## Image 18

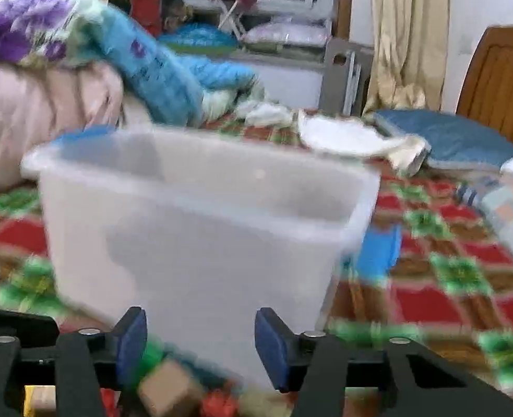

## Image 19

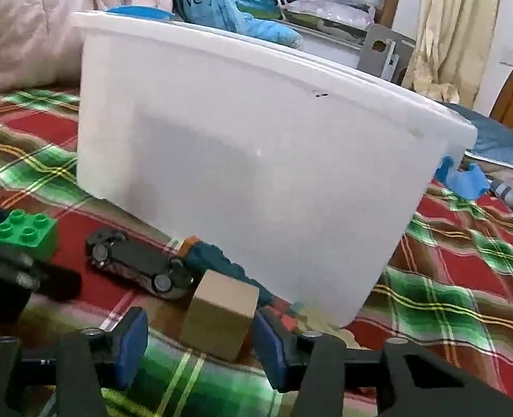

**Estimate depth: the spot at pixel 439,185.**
around 60.9 cm

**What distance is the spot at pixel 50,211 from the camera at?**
around 23.8 cm

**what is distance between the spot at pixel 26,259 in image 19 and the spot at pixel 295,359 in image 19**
around 11.2 cm

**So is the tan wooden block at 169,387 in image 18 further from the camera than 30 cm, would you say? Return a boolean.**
false

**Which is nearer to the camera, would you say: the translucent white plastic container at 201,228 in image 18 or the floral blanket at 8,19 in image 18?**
the translucent white plastic container

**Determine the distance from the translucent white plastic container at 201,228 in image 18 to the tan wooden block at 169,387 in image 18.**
around 10.1 cm

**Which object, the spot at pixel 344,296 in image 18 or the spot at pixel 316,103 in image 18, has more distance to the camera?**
the spot at pixel 316,103 in image 18

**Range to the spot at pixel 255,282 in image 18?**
around 23.2 cm

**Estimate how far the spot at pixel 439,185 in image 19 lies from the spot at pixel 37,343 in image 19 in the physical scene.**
around 62.5 cm

